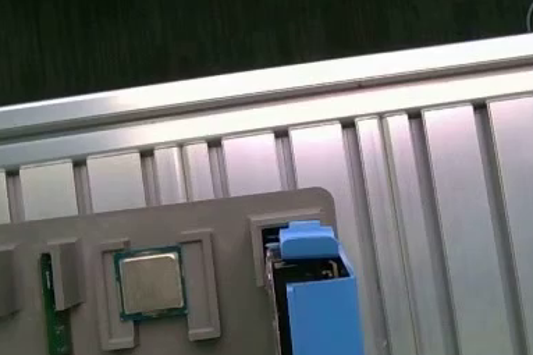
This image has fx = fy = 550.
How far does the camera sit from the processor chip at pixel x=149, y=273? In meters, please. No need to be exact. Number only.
0.30

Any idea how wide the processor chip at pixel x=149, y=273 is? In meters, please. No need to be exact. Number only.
0.03

